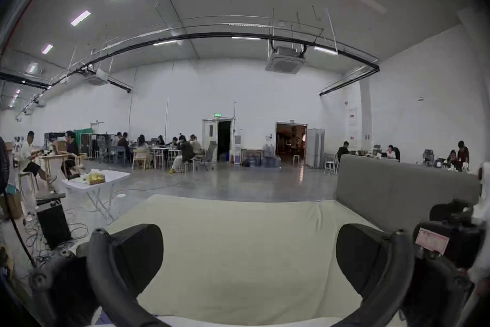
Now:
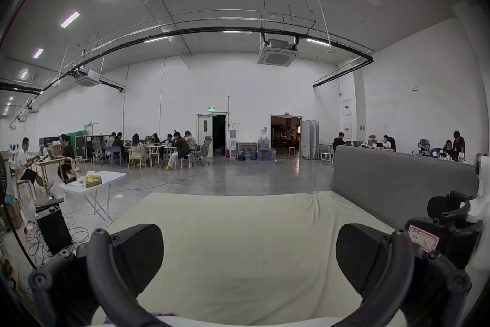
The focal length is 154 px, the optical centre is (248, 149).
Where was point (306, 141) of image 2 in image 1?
[311, 149]
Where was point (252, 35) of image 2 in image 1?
[260, 42]
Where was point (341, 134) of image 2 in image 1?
[346, 143]
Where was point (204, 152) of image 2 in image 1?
[209, 157]
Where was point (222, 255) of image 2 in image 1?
[222, 259]
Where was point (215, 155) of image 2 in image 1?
[219, 160]
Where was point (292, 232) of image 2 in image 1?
[293, 239]
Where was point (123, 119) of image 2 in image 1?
[130, 119]
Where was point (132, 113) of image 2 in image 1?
[139, 114]
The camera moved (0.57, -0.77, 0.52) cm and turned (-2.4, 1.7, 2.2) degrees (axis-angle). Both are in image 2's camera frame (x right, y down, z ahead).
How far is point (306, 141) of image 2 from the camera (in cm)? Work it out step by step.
Match in image 1: (311, 149)
Lens distortion: small
With the camera's turn undone = (311, 149) rotated by (2.4, -1.7, -2.2) degrees = (306, 140)
Disparity in y = 140 − 141 = -1 px, too small to triangulate
Depth ≈ 682.7 cm
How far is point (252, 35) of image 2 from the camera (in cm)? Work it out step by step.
Match in image 1: (260, 42)
Lens distortion: too large to triangulate
Depth ≈ 536.1 cm
